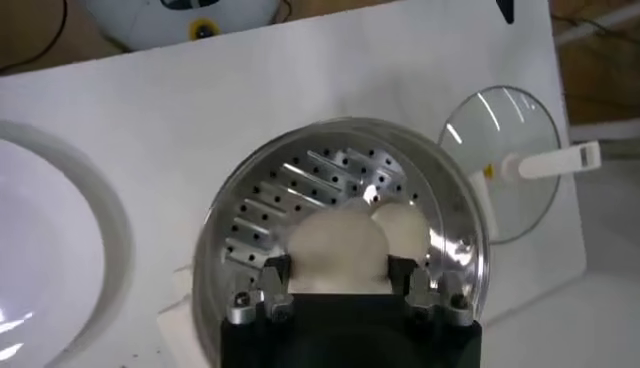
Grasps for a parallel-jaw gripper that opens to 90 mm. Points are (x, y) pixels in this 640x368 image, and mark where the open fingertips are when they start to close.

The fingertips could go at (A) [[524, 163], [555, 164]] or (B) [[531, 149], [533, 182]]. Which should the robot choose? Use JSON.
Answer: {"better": "B", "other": "too_narrow"}

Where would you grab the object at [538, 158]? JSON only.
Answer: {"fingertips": [[539, 146], [545, 180]]}

